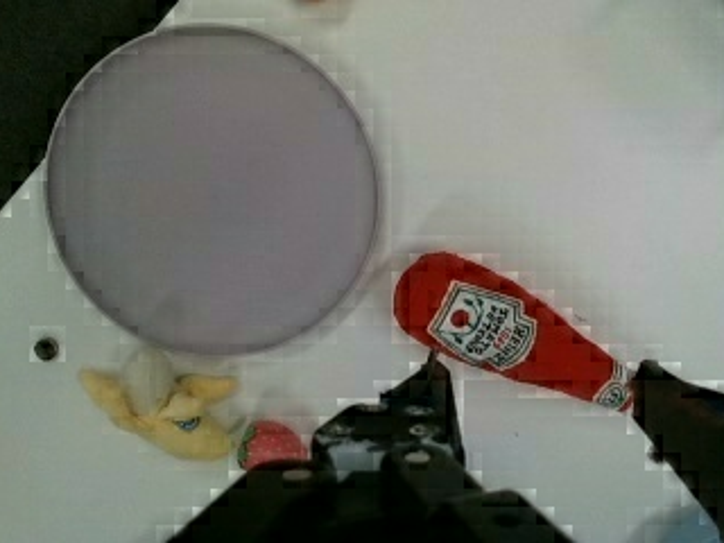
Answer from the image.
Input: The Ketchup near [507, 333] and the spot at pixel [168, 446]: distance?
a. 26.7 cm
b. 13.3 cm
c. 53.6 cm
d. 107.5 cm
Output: a. 26.7 cm
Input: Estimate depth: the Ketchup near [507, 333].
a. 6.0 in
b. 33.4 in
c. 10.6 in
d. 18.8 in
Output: d. 18.8 in
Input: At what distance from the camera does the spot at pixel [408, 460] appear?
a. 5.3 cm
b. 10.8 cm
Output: b. 10.8 cm
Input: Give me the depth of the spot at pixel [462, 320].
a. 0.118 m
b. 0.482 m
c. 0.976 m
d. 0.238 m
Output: b. 0.482 m
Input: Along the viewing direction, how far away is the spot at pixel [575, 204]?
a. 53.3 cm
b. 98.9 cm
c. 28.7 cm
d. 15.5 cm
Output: a. 53.3 cm
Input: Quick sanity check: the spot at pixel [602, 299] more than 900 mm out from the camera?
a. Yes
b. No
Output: b. No
